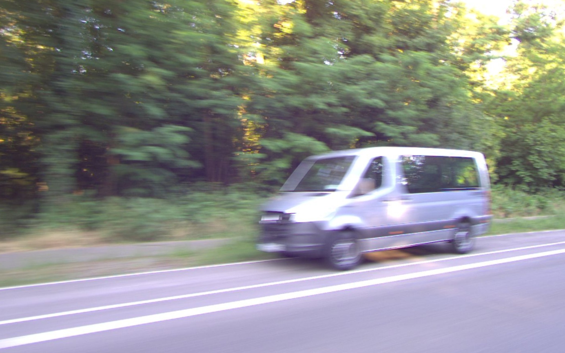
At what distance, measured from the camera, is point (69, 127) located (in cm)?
1074

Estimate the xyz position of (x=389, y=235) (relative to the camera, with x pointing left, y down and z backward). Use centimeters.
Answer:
(-210, 112, -814)

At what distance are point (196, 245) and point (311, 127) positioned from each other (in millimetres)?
9065

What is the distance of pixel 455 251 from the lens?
9305 millimetres

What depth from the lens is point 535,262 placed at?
8117 mm

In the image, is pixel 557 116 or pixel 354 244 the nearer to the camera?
pixel 354 244

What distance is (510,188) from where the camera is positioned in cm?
2385

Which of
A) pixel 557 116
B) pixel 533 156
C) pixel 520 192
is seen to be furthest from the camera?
pixel 557 116

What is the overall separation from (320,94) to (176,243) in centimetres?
847

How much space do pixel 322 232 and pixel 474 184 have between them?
482 cm

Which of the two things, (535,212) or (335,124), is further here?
(535,212)

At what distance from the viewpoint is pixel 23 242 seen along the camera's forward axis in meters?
9.35

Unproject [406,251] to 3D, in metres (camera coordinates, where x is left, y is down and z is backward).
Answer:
(-2.83, 1.66, -9.58)

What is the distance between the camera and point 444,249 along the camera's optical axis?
9.77 m

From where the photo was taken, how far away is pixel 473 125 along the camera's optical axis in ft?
62.4

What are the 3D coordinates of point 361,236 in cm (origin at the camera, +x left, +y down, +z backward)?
(-146, 109, -769)

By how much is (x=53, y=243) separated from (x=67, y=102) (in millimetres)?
3900

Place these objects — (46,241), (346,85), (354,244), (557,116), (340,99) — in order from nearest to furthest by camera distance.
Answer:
1. (354,244)
2. (46,241)
3. (346,85)
4. (340,99)
5. (557,116)

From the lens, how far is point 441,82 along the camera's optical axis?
17.2 m

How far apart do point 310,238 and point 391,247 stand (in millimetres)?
3609

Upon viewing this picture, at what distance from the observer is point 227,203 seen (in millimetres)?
13594

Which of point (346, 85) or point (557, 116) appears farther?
point (557, 116)

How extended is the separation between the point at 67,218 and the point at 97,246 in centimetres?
216
